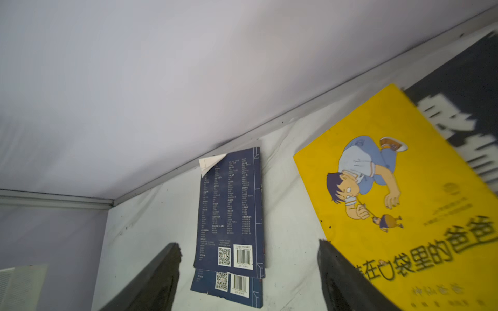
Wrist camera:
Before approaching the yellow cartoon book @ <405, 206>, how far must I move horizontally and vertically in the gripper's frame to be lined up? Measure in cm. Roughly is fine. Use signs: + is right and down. +16, +3
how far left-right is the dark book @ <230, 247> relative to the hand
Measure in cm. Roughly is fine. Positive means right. -2
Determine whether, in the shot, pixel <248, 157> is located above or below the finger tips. above
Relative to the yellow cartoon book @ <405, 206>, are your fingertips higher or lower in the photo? lower
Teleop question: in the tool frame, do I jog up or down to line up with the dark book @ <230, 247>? down
